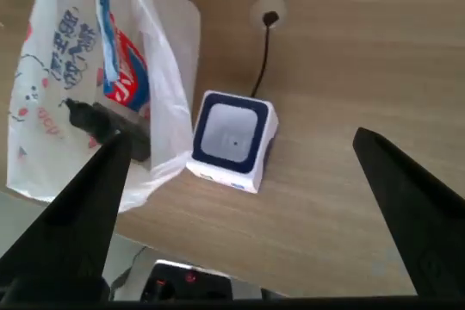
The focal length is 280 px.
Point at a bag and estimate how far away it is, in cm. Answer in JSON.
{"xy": [140, 85], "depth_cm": 39.4}
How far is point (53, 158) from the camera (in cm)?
35.4
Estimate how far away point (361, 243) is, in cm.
34.3
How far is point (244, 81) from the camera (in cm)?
43.3
